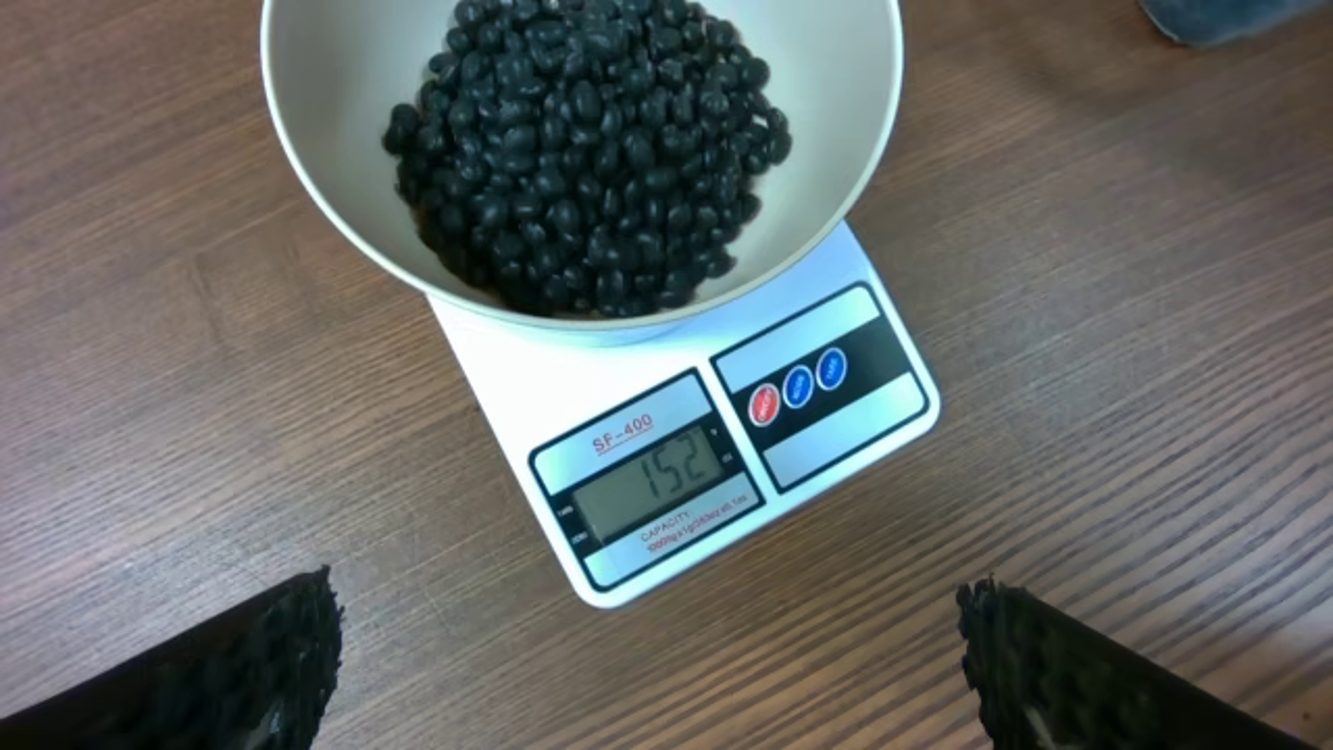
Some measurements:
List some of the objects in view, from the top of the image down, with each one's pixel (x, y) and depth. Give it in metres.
black bean: [721, 36], 0.240 m
white bowl: [334, 71], 0.196 m
black bean: [671, 73], 0.226 m
black bean: [586, 101], 0.218 m
black bean: [715, 105], 0.227 m
black bean: [463, 113], 0.219 m
black bean: [521, 138], 0.215 m
black bean: [607, 161], 0.215 m
black bean: [659, 182], 0.217 m
black bean: [525, 207], 0.211 m
black bean: [563, 215], 0.211 m
black bean: [507, 244], 0.212 m
black bean: [611, 286], 0.217 m
white kitchen scale: [642, 461], 0.241 m

